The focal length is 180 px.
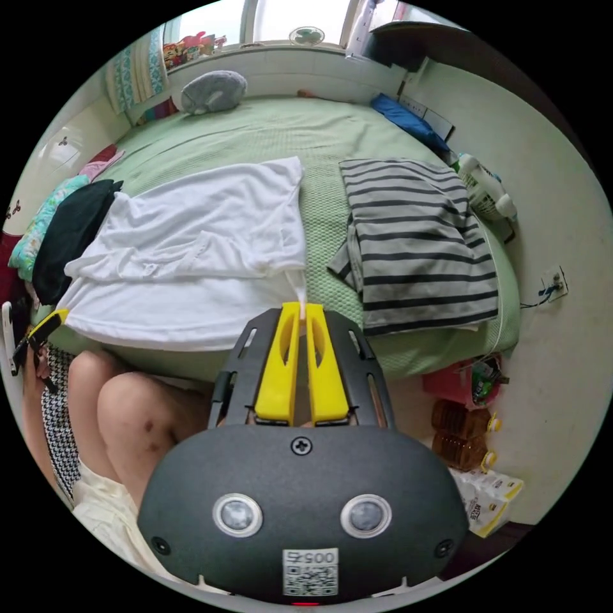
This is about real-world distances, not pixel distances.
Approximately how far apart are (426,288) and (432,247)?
6.8 centimetres

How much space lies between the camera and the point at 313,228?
0.283 m

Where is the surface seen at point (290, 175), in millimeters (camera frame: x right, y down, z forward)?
(-33, -240, 268)

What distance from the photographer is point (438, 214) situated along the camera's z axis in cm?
23.4

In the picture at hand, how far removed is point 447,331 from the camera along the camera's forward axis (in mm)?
256

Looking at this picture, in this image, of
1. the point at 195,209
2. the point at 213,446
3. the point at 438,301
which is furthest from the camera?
the point at 195,209

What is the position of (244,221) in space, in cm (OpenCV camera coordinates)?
(-10.2, -13.7, 25.3)

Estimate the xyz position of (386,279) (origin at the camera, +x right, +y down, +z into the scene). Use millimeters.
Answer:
(107, -41, 231)

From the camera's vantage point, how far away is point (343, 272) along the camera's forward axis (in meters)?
0.263

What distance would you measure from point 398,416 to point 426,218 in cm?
78.7

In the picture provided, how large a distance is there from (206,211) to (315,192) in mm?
208

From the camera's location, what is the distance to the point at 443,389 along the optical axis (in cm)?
57.0

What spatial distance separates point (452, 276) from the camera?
226 millimetres

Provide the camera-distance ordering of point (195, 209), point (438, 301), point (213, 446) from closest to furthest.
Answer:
point (213, 446) < point (438, 301) < point (195, 209)

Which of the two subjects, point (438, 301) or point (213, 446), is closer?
point (213, 446)

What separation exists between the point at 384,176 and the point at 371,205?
0.088 m

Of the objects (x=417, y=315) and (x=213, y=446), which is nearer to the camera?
(x=213, y=446)

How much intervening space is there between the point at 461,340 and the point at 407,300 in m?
0.174

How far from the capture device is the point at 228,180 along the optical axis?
0.935 ft

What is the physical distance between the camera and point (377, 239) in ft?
0.808

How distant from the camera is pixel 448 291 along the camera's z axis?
0.225 metres

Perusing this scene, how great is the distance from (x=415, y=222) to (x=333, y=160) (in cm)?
26.9

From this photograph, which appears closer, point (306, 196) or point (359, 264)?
point (359, 264)
